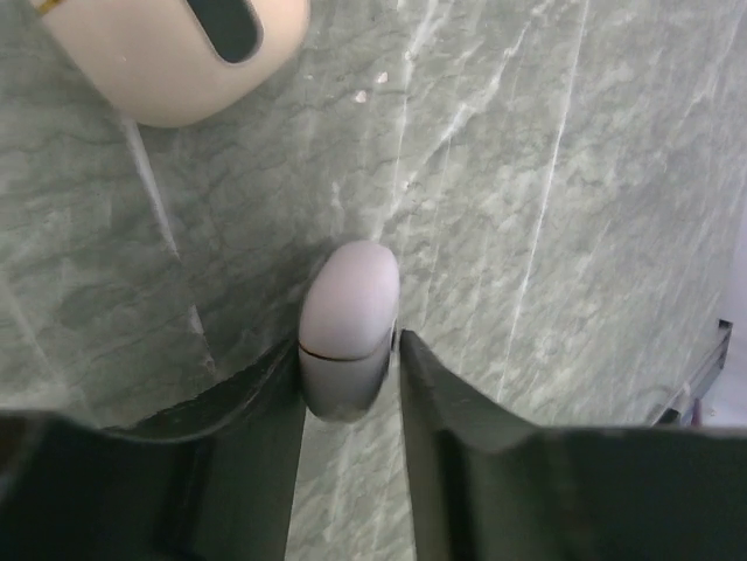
From this photo, how wide is the white charging case at (x=348, y=314) in m?
0.025 m
What is the length of the white charging case at (x=348, y=314) at its widest or tallest, whichever is longer in m?
0.050 m
How far is the white charging case at (x=348, y=314) from where the picture was taken in m?
0.114 m
